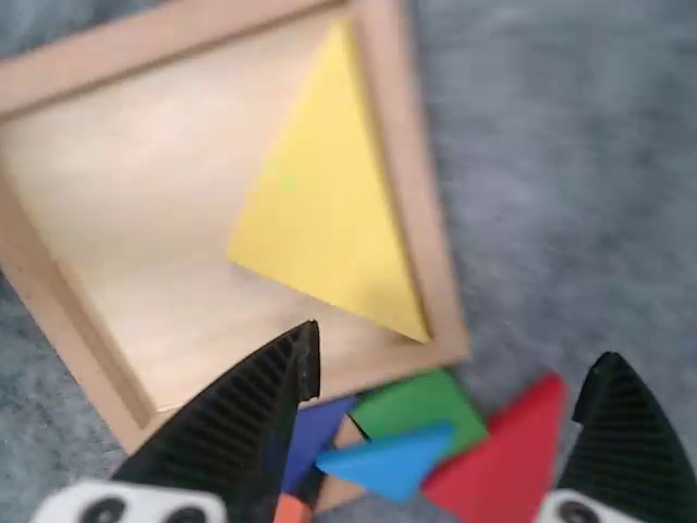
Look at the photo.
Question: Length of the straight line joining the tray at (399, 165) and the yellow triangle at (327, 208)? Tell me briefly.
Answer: Best guess: 1.0 in.

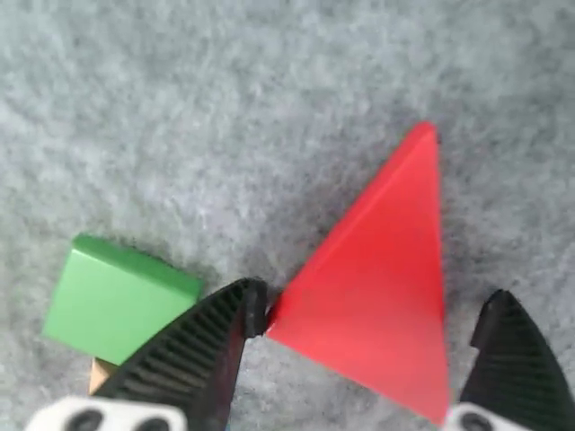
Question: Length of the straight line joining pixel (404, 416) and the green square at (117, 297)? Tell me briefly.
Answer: Best guess: 3.9 in.

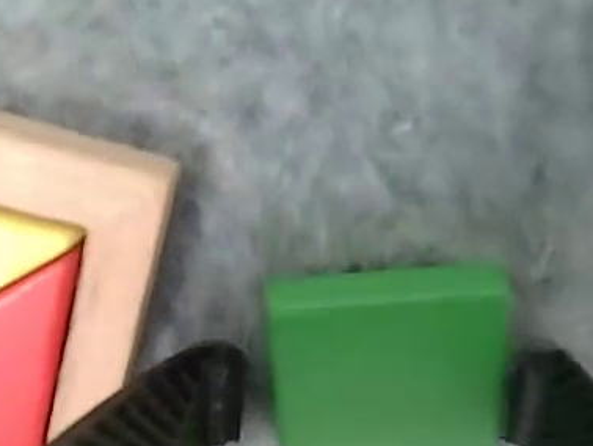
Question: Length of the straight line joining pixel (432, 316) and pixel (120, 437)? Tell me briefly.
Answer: Best guess: 1.8 in.

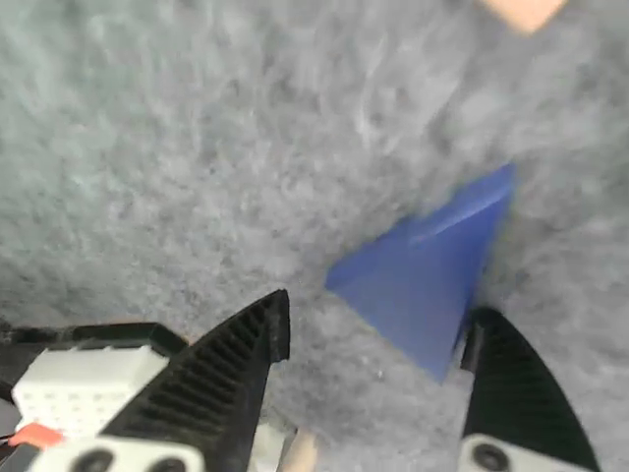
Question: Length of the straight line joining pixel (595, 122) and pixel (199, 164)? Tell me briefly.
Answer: Best guess: 3.2 in.

